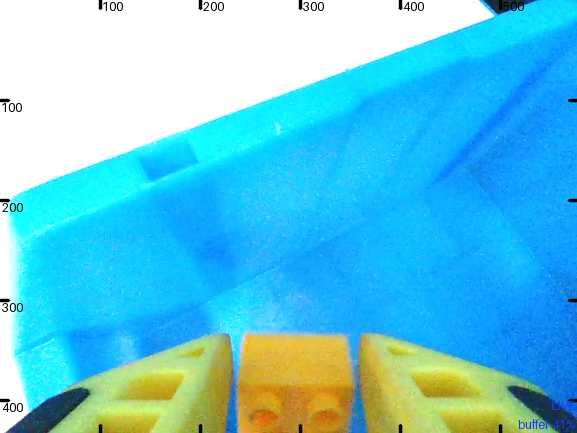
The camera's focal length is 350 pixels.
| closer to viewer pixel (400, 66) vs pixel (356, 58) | Pixel (400, 66). |
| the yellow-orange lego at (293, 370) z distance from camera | 8.7 centimetres. |
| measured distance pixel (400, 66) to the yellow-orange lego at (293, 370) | 8.3 centimetres. |
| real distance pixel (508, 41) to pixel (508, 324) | 14.0 centimetres. |
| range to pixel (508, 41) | 10.1 centimetres. |
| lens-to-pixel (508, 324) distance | 18.0 centimetres. |
